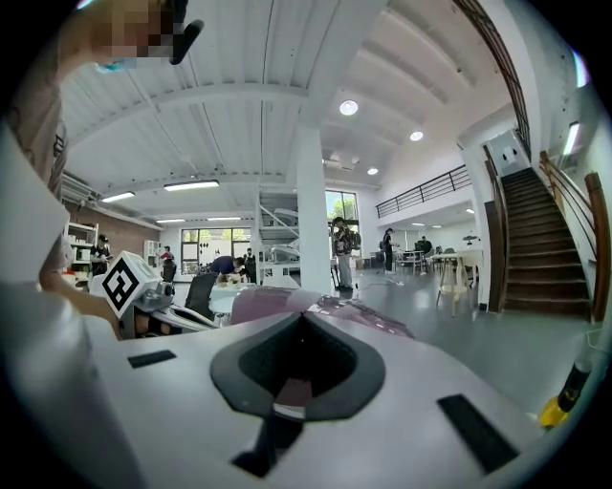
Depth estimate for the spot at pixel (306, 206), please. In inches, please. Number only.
56.6

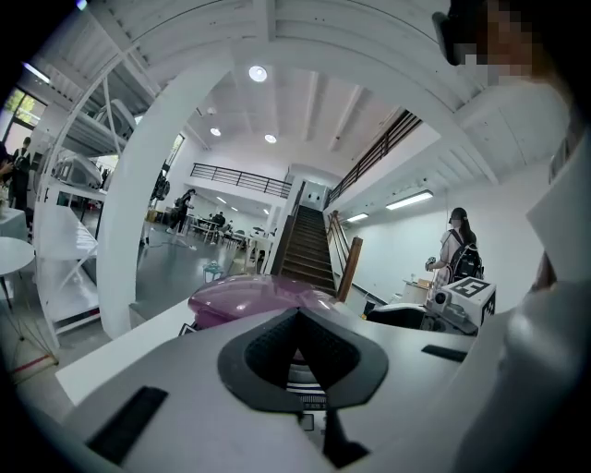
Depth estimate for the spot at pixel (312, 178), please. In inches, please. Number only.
274.7

